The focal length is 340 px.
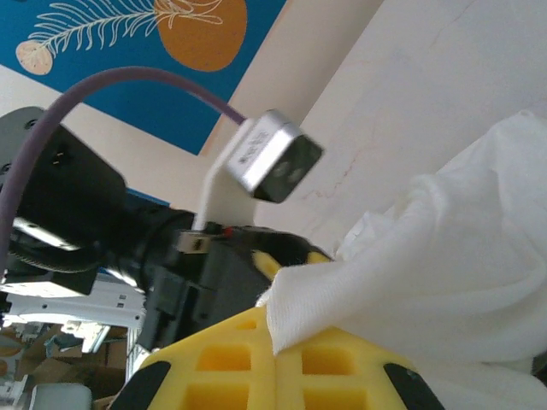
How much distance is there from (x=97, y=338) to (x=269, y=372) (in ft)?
4.721

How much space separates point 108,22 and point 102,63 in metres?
0.064

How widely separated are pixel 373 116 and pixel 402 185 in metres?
0.136

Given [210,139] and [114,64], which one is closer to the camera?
[114,64]

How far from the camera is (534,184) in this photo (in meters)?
0.288

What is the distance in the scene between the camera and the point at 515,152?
11.74 inches

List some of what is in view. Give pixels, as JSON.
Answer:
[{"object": "t-shirt", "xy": [444, 282]}]

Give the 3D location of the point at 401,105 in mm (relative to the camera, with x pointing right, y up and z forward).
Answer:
(175, 135, 452)

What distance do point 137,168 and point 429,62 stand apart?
0.534 meters

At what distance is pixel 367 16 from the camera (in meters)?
0.626

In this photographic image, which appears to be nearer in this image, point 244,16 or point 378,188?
point 378,188

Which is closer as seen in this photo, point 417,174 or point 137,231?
point 137,231

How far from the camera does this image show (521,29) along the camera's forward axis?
1.150 feet

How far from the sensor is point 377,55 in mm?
533

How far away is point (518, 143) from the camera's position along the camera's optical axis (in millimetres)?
294

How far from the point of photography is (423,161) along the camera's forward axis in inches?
15.44

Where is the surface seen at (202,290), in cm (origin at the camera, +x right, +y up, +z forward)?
(-2.9, -3.6, 14.2)

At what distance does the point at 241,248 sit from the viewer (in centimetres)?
14.4
